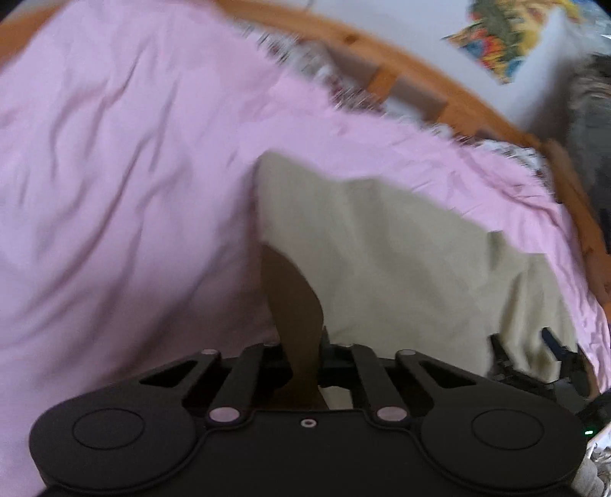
Operator: How far is the point at column 108, row 236 from where the picture was taken?
Robot: 0.168 metres.
Operator: How far off is the large olive-green garment at pixel column 382, row 245 from the pink bedsheet at pixel column 115, row 172?
Robot: 0.260 metres.
Operator: If you measured straight from the point at column 93, row 177 to the point at column 383, row 56 with a ruler, what would you get?
Robot: 0.573 metres.
Operator: How far from the camera would you say the large olive-green garment at pixel column 382, row 245 is?
Robot: 0.294 metres.
Operator: how far away is the point at column 449, row 103 from the point at column 522, row 133
Robot: 0.268 metres.
Operator: dist the point at column 108, row 236 to the point at column 318, row 26?
Robot: 0.534 metres.
Operator: Can you see whether the pink bedsheet at pixel column 115, row 172 or the point at column 522, row 133 is farther from the camera?
Robot: The point at column 522, row 133.
Operator: Hey, which is nearer the camera, the point at column 318, row 26 or the point at column 199, row 247?
Robot: The point at column 199, row 247.
